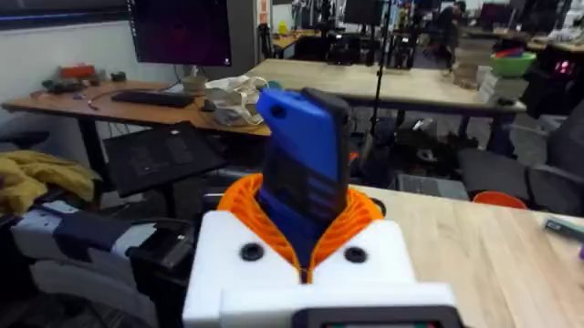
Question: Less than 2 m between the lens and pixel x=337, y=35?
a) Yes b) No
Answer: b

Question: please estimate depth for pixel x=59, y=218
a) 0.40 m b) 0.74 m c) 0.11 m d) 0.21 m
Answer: a

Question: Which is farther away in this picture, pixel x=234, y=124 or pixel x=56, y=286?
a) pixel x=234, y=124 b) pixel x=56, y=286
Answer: a

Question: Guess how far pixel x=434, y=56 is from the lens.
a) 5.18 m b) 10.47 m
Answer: a

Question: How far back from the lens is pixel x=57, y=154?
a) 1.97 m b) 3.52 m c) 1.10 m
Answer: a

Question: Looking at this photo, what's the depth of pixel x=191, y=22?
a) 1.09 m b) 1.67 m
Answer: b

